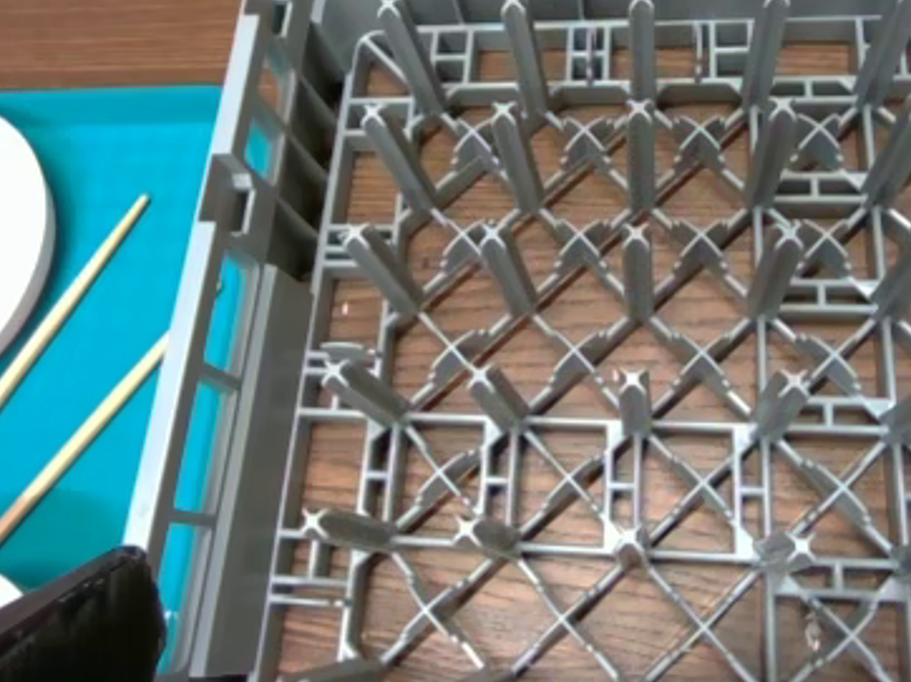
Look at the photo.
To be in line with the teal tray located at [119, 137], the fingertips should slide 24 cm left.
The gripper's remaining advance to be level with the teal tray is 37 cm.
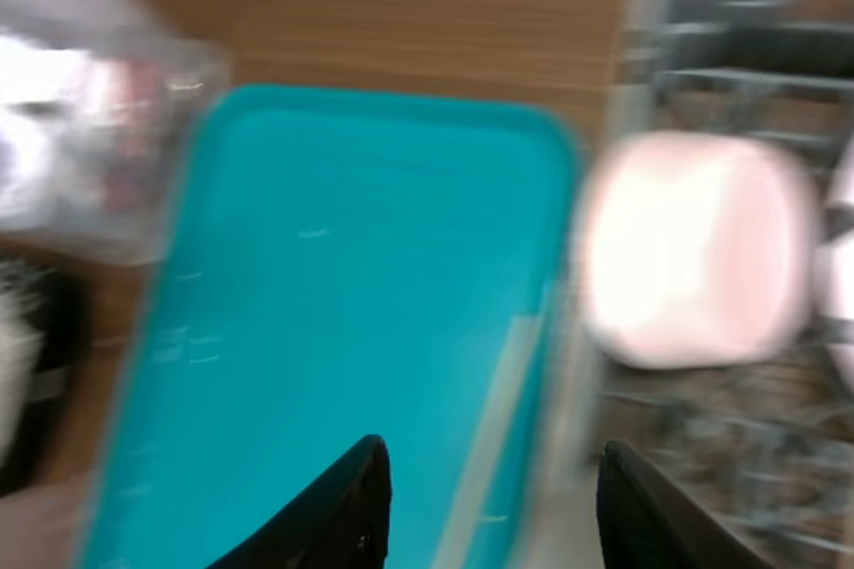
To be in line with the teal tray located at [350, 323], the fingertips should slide 10 cm left.
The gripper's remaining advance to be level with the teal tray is 25 cm.
